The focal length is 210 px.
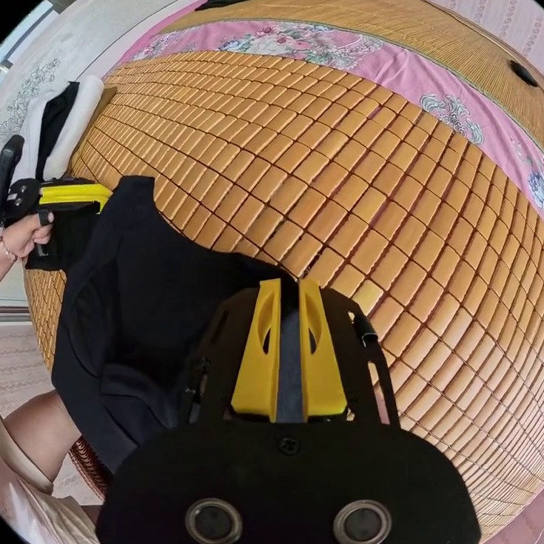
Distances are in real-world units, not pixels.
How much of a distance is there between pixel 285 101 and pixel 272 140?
0.08 m

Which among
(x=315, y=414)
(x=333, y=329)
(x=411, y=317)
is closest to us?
(x=315, y=414)

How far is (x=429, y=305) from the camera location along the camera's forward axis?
16.0cm

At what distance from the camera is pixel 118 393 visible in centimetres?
21.7

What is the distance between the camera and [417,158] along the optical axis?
0.583 feet

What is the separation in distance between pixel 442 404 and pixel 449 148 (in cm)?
29.8

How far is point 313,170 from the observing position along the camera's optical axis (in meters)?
0.20

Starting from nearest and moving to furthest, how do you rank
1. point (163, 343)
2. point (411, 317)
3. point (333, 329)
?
1. point (333, 329)
2. point (411, 317)
3. point (163, 343)

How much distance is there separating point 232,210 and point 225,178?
0.04 meters

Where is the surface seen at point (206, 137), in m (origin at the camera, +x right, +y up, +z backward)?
(-0.092, 0.182, -0.245)

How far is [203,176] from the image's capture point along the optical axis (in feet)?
0.77

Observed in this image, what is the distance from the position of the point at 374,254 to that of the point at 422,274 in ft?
0.17

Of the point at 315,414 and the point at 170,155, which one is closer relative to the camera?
the point at 315,414

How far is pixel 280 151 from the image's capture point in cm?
21.4

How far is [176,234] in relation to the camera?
0.781 ft

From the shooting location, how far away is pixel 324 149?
0.666ft

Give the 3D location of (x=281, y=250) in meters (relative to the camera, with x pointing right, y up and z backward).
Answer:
(0.009, 0.021, -0.200)

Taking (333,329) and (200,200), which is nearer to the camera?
(333,329)

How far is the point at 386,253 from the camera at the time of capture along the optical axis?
0.18 m

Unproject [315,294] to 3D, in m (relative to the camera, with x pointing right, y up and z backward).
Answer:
(0.021, -0.011, -0.100)

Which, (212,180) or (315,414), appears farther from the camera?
(212,180)

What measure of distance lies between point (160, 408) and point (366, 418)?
27.1 cm

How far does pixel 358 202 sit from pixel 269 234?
0.10m
